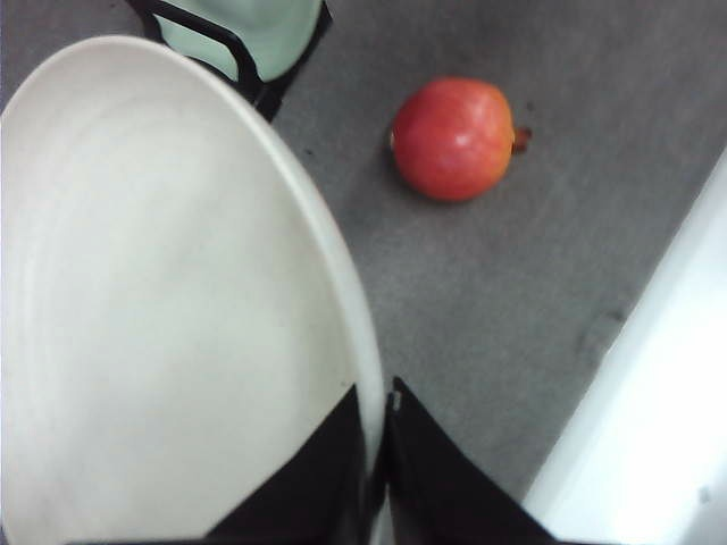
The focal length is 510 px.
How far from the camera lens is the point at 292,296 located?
0.139m

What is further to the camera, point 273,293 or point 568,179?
point 568,179

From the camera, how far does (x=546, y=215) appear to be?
1.187 feet

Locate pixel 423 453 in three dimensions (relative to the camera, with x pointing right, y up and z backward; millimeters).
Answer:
(8, -32, -90)

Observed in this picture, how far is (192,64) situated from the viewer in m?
0.137

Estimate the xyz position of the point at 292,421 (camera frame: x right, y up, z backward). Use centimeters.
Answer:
(-2.4, -4.2, -14.3)

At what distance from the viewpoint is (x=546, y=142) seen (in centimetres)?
37.2

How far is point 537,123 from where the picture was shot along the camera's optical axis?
0.376 m

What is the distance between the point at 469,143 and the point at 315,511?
10.84 inches

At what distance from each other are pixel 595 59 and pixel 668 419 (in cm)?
25.3

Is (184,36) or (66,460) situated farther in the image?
(184,36)

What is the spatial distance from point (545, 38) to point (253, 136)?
330 millimetres

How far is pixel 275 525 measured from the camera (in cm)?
7.1

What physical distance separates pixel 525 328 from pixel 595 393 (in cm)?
5.9

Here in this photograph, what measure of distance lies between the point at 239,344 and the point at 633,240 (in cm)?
29.1

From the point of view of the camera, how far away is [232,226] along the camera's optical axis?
148 millimetres

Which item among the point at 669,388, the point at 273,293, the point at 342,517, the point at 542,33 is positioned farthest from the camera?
the point at 542,33

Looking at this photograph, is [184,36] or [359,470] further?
[184,36]

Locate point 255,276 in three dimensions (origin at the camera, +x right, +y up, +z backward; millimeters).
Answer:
(-35, -1, -147)

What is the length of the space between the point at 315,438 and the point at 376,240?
0.289 meters

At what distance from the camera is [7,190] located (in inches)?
7.72

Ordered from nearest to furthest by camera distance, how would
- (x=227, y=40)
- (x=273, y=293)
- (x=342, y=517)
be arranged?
(x=342, y=517) → (x=273, y=293) → (x=227, y=40)

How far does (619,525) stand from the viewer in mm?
315
